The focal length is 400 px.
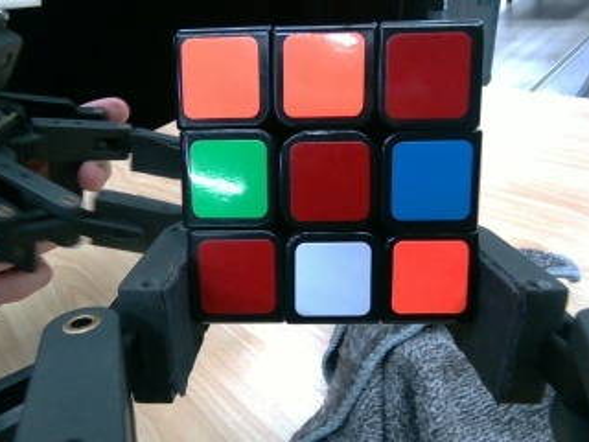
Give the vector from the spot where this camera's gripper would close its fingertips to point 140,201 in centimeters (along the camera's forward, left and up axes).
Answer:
(5.6, 7.2, 1.5)

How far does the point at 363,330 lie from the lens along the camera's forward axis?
18.3 centimetres

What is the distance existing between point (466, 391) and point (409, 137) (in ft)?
0.458

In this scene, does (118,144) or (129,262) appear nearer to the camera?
(118,144)

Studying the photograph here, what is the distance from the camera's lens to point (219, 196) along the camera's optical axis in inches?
3.13

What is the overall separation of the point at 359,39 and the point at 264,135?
2.5 centimetres

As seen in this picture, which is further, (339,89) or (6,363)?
(6,363)

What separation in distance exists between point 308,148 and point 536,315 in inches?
1.93

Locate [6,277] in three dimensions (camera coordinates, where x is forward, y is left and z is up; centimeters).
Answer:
(20.1, 14.7, -2.9)

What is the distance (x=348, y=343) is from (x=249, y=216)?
12.2 cm

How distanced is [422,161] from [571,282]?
21.9 centimetres

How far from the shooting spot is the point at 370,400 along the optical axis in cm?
16.1

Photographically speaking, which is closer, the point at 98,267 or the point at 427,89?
the point at 427,89

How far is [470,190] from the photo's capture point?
0.077 meters

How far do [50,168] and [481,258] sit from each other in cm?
21.6

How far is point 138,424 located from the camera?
21.0 cm

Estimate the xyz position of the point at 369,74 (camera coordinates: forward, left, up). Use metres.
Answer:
(0.074, -0.014, 0.027)

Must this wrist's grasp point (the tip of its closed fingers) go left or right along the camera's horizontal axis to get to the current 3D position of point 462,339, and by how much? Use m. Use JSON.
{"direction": "right", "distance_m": 0.029}

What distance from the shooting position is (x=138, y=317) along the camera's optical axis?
0.222 ft

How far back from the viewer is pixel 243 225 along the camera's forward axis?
8.0 centimetres

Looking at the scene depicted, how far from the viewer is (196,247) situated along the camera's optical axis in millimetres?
80

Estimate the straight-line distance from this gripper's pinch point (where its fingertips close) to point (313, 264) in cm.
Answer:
3.3

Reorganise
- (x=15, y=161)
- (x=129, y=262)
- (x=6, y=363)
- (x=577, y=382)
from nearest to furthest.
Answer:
(x=577, y=382) → (x=15, y=161) → (x=6, y=363) → (x=129, y=262)

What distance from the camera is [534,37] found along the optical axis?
2.326 meters

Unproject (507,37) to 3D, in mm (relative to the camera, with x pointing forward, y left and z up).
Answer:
(2409, -1282, 1105)

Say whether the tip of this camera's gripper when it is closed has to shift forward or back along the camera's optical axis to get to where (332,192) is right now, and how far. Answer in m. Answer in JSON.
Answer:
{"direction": "back", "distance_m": 0.035}

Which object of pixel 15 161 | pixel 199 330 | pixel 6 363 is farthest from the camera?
pixel 6 363
